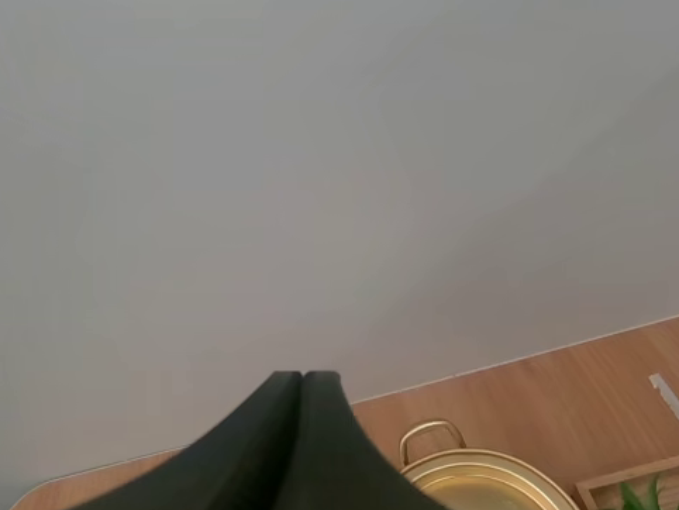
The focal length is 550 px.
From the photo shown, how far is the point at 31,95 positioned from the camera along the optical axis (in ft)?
1.02

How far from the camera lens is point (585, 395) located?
1.734 feet

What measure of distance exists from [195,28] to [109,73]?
5.5 centimetres

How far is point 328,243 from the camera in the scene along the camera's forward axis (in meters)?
0.42

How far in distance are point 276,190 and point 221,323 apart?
0.14 m

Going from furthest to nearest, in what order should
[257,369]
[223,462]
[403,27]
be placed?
[257,369]
[403,27]
[223,462]

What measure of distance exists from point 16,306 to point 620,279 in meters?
0.52

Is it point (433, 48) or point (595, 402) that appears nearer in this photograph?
point (433, 48)

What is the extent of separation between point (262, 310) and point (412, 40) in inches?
9.69

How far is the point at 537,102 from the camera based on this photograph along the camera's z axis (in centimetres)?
36.4

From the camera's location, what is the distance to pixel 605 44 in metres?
0.34

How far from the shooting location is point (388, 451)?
525mm

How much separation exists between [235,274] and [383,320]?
145 mm

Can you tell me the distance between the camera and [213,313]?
45.4cm

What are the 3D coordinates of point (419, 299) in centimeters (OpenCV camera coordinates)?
(7.1, 3.9, 48.3)

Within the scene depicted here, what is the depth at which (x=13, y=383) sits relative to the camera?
0.47 metres

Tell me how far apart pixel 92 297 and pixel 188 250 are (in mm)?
87

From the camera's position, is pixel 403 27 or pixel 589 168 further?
pixel 589 168

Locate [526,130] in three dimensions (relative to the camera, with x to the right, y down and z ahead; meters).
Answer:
(0.131, -0.087, 0.378)

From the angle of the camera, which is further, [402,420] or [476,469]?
[402,420]

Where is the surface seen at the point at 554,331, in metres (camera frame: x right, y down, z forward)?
(0.220, 0.079, 0.552)

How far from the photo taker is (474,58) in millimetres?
336

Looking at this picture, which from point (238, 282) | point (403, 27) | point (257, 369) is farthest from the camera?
point (257, 369)
